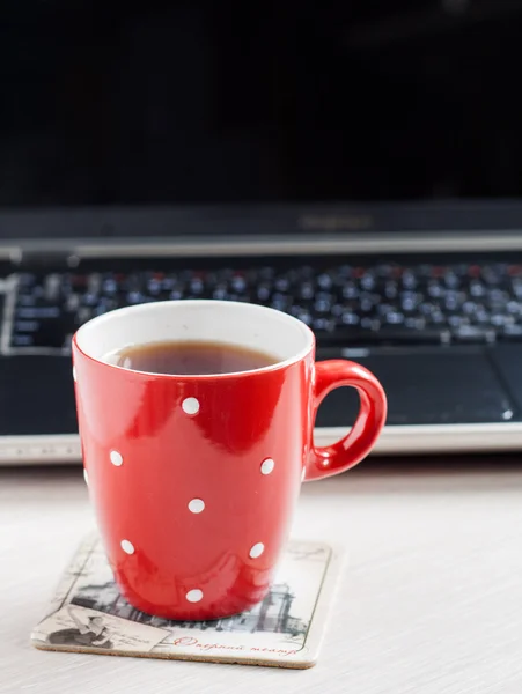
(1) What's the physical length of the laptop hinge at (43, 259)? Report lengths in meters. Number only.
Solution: 0.038
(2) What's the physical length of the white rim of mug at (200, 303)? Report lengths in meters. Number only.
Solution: 0.084
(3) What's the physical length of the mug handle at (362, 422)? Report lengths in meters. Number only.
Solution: 0.041
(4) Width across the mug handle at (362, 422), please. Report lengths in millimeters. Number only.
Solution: 26
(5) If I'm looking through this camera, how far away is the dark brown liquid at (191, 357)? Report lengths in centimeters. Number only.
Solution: 53.3
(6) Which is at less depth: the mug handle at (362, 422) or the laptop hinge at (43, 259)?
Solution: mug handle
